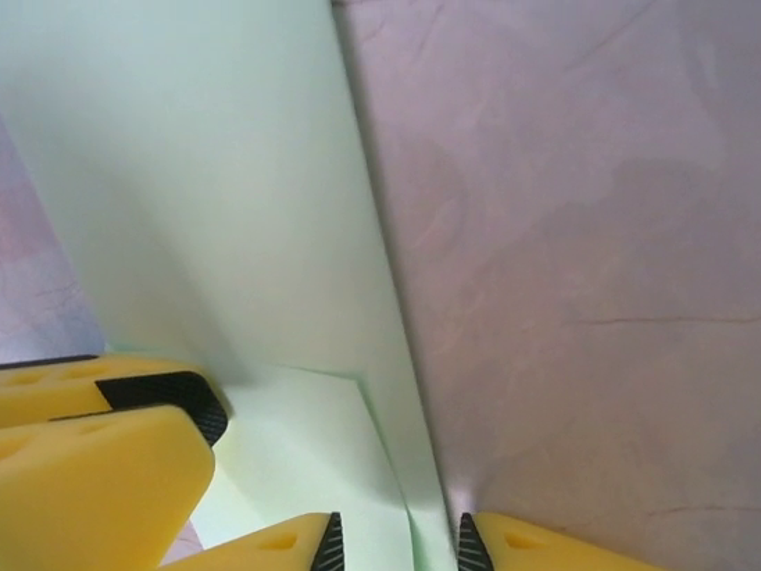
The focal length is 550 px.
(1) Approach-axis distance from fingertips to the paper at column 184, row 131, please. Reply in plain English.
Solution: 3 cm from the fingertips.
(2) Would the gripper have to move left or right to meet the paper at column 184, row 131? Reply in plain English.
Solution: Left for the paper at column 184, row 131.
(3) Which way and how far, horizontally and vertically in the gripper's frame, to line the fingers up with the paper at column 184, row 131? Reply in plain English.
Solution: Shift 4 cm left and 6 cm up.
